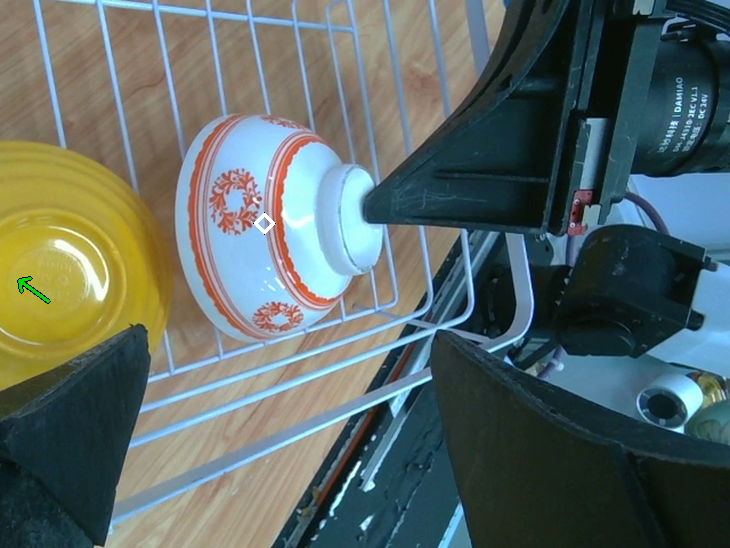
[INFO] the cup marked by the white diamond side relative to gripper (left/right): left
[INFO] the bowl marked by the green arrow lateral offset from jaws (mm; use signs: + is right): -97
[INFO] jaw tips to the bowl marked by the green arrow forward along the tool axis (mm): 29
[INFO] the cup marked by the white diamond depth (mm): 200
